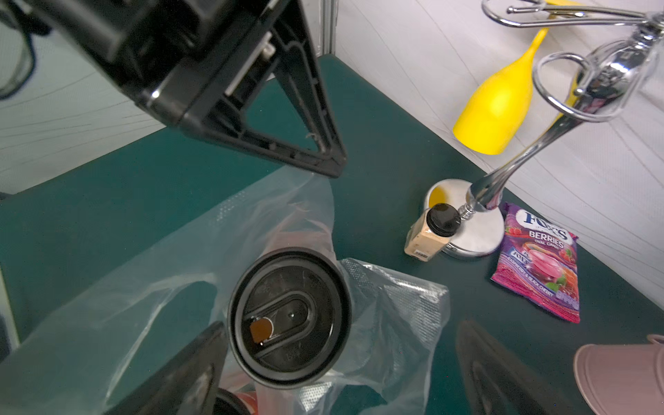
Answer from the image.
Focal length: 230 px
The camera is separated from the black lid located at (443, 219) by 31.5 cm.
The black lid located at (443, 219) lies to the gripper's right.
